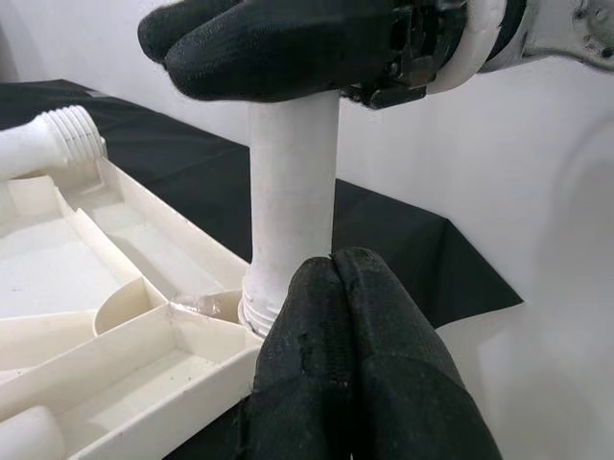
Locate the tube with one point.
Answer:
(291, 216)

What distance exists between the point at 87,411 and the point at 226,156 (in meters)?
0.391

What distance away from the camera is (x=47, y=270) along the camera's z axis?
28.6 cm

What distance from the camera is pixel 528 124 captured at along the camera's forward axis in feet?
1.091

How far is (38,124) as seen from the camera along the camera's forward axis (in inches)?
14.28

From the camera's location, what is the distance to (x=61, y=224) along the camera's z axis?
340mm

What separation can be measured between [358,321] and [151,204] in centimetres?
31.3

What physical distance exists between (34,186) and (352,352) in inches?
15.77

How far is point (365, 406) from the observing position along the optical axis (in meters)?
0.058

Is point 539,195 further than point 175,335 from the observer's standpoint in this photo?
Yes

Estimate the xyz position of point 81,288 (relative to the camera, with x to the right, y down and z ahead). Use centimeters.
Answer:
(-15.9, 4.1, 26.9)

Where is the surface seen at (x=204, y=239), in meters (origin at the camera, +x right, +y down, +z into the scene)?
(-0.076, 0.007, 0.282)

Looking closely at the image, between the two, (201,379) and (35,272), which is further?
(35,272)

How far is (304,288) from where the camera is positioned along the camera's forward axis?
75mm

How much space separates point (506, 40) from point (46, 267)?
12.79 inches

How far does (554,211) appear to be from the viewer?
0.350m

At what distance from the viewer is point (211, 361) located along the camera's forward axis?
0.742 ft

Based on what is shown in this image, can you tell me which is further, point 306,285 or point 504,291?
point 504,291
